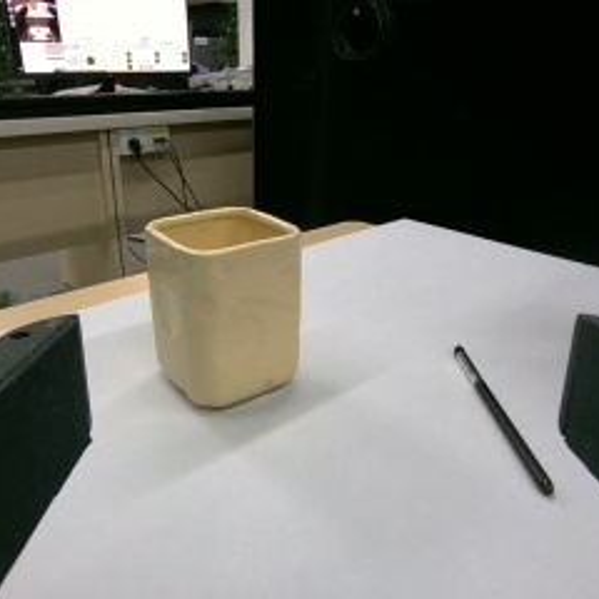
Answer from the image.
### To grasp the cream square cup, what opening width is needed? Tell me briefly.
I'd put it at 9.5 cm.

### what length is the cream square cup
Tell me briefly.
Approximately 13.4 cm.

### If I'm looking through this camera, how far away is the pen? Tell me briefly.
That's 36.0 cm.

